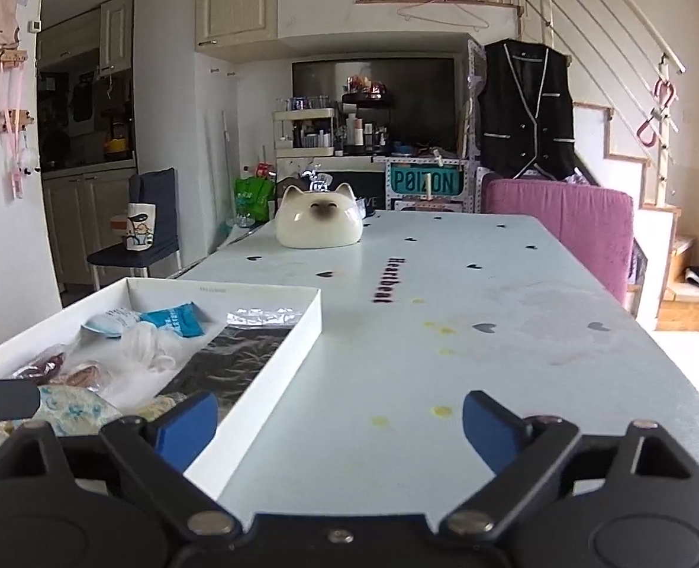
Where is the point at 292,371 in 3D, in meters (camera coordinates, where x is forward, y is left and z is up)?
(0.387, 0.051, -0.078)

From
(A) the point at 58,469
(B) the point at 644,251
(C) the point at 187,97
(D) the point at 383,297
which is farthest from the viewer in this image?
(C) the point at 187,97

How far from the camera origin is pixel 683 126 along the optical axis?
2018 millimetres

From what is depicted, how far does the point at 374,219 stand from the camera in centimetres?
111.7

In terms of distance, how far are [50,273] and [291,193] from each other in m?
1.072

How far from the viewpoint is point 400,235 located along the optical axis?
94.2 centimetres

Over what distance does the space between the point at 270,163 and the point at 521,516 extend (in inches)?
109.24

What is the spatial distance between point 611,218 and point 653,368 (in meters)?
1.668

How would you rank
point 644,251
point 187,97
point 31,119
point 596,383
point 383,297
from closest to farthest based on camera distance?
point 596,383, point 383,297, point 31,119, point 644,251, point 187,97

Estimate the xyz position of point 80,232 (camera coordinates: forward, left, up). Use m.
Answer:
(2.495, 1.759, 0.339)

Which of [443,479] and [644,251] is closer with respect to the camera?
[443,479]

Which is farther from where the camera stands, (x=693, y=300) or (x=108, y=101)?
(x=108, y=101)

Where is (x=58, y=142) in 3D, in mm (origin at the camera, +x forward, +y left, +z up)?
(2712, 2222, 1092)

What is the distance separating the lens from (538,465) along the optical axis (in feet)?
0.245

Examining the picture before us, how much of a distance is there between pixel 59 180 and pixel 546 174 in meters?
2.894

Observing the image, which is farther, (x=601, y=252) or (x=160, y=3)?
(x=160, y=3)

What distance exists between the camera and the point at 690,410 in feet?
0.983

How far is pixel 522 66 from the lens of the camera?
1741mm

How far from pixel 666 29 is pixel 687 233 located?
1.317 metres

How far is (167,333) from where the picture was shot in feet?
1.510

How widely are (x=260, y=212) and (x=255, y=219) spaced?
0.059 meters

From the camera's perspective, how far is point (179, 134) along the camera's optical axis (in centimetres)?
217.5

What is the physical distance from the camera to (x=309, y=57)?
7.743 ft
